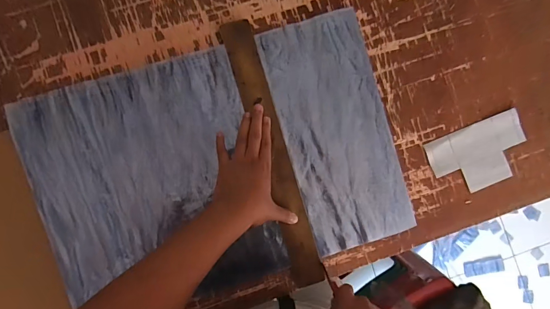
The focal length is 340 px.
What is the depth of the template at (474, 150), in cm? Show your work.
Opposite edges: (434, 174), (525, 136)
Real size: about 16.7 cm
Apparent size = sqrt((525 - 434)^2 + (174 - 136)^2) = 99 px
Distance = focal length * real size / apparent size = 340 * 16.7 / 99 = 57.4 cm
